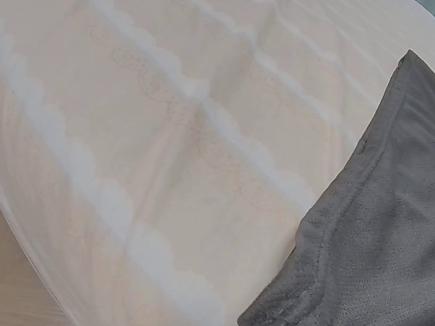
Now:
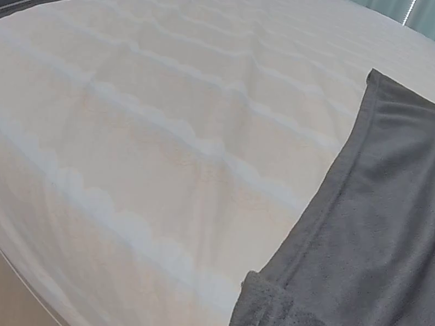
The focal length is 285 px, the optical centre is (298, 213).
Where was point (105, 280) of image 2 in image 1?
[40, 211]
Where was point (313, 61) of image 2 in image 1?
[340, 30]
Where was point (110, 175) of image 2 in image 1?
[73, 95]
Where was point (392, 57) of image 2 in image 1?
[424, 51]
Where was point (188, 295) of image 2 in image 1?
[117, 251]
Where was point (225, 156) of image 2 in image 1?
[206, 102]
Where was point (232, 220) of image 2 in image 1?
[191, 176]
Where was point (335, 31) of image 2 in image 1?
[373, 10]
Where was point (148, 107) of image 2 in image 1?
[140, 30]
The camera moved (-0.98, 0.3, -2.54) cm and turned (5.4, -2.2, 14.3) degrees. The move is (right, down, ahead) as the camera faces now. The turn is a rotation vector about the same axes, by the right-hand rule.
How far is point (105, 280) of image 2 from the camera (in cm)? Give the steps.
In image 1: (40, 211)
Lens distortion: too large to triangulate
Depth ≈ 13.8 cm
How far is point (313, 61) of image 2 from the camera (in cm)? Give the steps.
In image 1: (340, 30)
Lens distortion: too large to triangulate
Depth ≈ 35.2 cm
